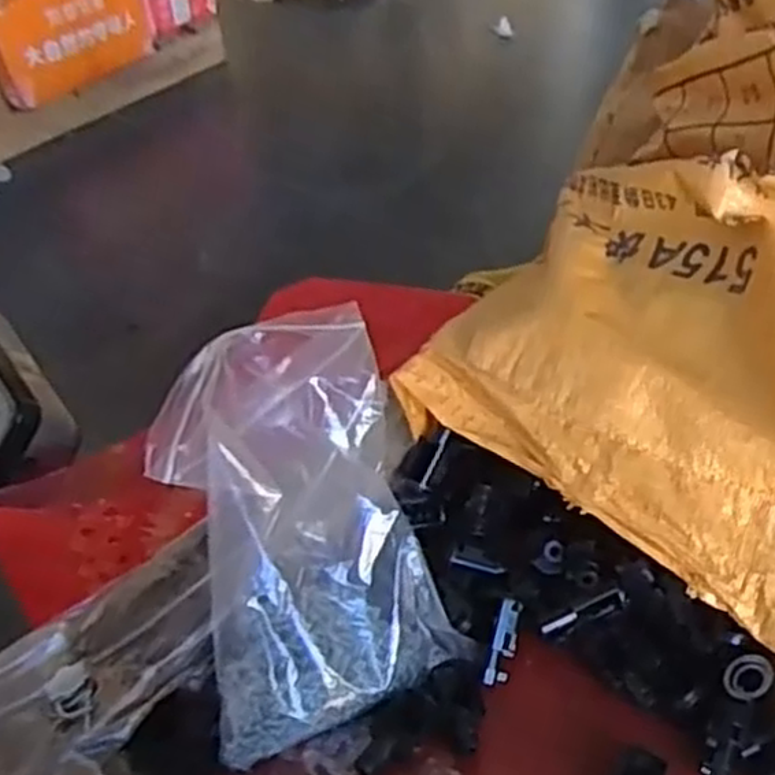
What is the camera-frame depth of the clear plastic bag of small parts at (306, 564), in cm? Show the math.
Opposite edges: (235, 328), (348, 722)
Physical size across the line of sight ~ 23.0 cm
Apparent size = sqrt((348 - 235)**2 + (722 - 328)**2) = 410 px
Focal length ~ 910 px
Distance = focal length * physical size / apparent size = 910 * 23.0 / 410 = 51.0 cm
